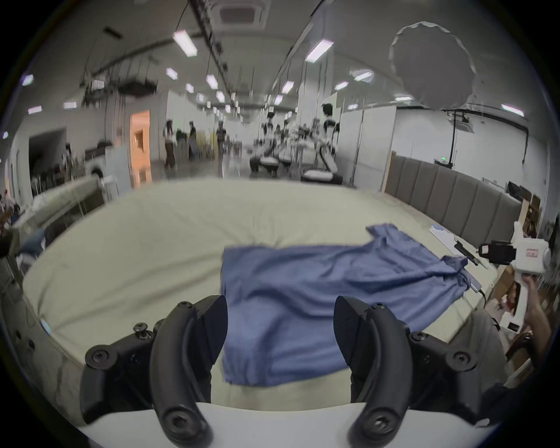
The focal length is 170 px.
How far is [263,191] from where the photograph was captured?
0.848 metres

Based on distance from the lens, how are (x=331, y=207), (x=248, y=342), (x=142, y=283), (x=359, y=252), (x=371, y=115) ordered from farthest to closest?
(x=371, y=115), (x=331, y=207), (x=359, y=252), (x=142, y=283), (x=248, y=342)

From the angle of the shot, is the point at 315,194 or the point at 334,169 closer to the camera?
the point at 315,194

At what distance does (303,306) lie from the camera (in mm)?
249

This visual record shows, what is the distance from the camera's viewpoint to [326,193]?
3.160 feet

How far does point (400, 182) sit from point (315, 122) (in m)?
5.498

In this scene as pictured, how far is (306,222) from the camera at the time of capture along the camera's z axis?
55.8cm

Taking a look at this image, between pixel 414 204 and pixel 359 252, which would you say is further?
pixel 414 204

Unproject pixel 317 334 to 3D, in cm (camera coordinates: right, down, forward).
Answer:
(5.6, 16.4, 20.8)

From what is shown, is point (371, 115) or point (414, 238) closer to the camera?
point (414, 238)

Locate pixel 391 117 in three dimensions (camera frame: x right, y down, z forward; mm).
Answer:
(1910, -1840, 2017)

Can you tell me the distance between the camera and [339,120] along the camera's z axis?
3756 mm

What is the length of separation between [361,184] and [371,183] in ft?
1.034

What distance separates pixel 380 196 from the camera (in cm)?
109.7

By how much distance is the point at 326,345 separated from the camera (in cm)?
19.2

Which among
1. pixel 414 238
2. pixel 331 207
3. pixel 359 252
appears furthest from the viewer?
pixel 331 207

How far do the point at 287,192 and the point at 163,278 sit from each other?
2.423 feet

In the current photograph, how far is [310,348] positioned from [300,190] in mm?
867

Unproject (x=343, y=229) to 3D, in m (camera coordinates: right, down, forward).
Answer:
(0.214, 0.016, 0.538)

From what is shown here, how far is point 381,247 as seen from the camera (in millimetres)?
424

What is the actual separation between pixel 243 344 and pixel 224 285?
119 mm

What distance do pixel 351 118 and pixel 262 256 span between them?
4.269 metres

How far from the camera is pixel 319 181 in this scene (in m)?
2.626
